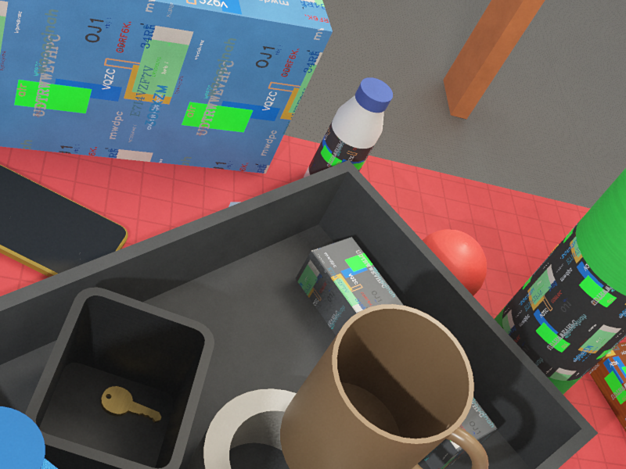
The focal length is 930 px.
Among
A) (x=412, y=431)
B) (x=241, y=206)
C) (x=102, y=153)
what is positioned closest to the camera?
(x=412, y=431)

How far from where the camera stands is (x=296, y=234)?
82.4 cm

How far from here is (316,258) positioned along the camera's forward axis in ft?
2.493

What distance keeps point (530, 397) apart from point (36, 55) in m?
0.463

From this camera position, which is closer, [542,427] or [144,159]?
[542,427]

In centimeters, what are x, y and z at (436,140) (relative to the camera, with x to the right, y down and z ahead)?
(33.4, -25.6, 252.0)

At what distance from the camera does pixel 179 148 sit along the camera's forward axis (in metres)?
0.814

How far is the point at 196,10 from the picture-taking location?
0.701m

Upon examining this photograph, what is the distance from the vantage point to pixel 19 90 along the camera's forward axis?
2.386ft

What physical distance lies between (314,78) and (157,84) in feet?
5.844

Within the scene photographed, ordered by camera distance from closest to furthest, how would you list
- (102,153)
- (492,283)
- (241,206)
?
(241,206), (102,153), (492,283)

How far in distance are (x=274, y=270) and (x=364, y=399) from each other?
0.171 meters

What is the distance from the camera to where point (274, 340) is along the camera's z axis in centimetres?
74.1

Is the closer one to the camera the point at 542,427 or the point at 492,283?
the point at 542,427

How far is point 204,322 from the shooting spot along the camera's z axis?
2.389 feet

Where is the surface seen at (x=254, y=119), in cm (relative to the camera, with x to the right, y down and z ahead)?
(-5.0, -10.0, 80.4)

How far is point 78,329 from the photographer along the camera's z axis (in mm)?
627

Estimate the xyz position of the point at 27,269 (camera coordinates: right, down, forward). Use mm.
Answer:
(-216, 26, 705)

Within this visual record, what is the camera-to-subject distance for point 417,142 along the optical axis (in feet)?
8.148

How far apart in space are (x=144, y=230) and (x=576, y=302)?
1.151 feet

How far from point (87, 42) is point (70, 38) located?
13 millimetres

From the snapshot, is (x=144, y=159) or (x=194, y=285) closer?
(x=194, y=285)

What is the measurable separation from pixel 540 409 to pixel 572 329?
2.65 inches
